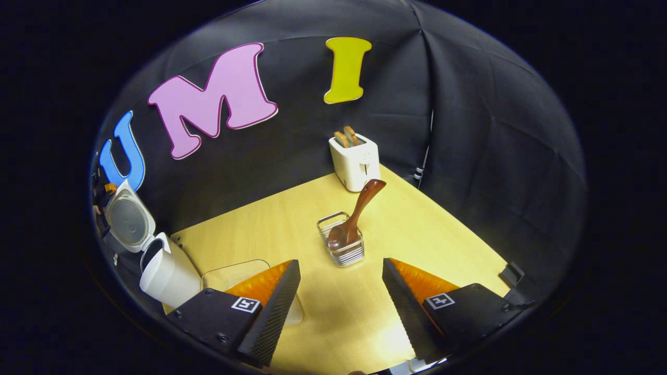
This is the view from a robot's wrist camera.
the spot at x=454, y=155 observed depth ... 581 millimeters
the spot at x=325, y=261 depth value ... 379 millimeters
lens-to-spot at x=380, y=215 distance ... 469 millimeters
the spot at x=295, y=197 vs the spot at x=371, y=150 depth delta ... 126 millimeters
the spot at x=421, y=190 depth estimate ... 820 millimeters
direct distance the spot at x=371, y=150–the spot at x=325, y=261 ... 383 millimeters
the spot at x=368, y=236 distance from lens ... 415 millimeters
